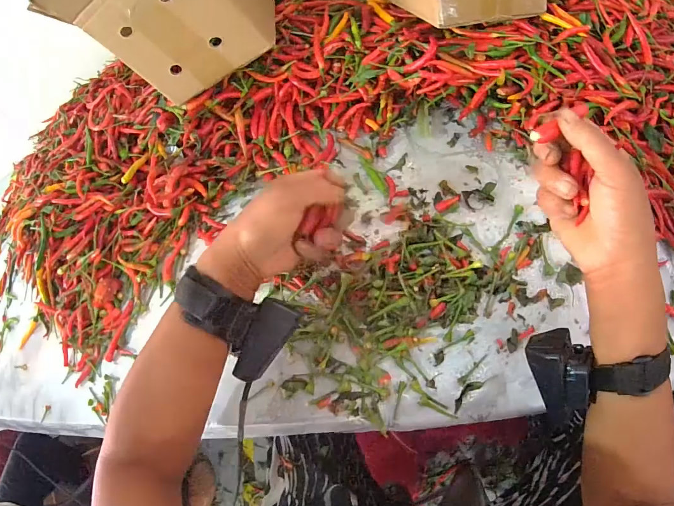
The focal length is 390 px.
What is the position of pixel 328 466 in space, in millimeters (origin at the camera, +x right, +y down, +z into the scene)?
(-13, 289, 477)

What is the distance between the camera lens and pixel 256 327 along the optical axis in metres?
0.303

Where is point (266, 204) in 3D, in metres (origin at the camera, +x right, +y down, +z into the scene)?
(-0.051, -0.036, 0.279)

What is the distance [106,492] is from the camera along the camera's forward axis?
20.1cm

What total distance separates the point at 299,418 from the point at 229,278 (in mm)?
134

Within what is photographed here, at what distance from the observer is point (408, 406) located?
302 mm

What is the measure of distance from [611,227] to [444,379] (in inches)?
7.30

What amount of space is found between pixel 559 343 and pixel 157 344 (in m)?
0.283

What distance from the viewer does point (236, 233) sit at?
0.282m

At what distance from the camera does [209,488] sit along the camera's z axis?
0.938 m

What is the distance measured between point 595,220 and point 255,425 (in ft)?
1.006

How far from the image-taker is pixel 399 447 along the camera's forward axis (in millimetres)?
811

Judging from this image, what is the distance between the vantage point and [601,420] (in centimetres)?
21.3

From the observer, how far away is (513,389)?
0.939 ft

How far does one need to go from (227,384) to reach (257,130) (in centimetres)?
30.6

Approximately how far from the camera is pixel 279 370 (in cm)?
34.2

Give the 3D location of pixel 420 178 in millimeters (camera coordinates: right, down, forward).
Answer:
(88, -81, 412)
